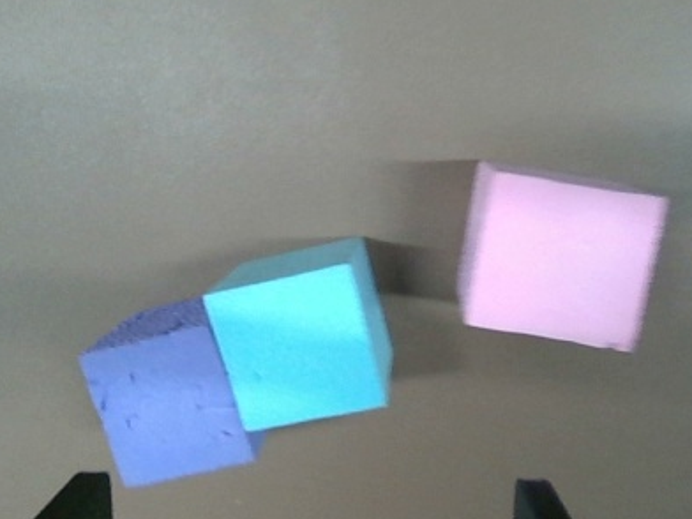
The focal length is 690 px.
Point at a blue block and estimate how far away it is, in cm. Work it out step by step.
Pixel: (157, 380)
Opposite edges: (102, 422), (225, 376)
Apparent size = √((225 − 102)² + (422 − 376)²) = 131 px
Real size ≈ 5.6 cm
Depth = focal length × real size ÷ apparent size = 690 × 5.6 ÷ 131 = 29.5 cm
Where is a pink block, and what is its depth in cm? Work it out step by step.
Pixel: (560, 249)
Opposite edges: (547, 336), (573, 180)
Apparent size = √((573 − 547)² + (336 − 180)²) = 158 px
Real size ≈ 6.0 cm
Depth = focal length × real size ÷ apparent size = 690 × 6.0 ÷ 158 = 26.2 cm
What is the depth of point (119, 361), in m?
0.277
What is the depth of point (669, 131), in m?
0.298
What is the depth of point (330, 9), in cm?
29.8
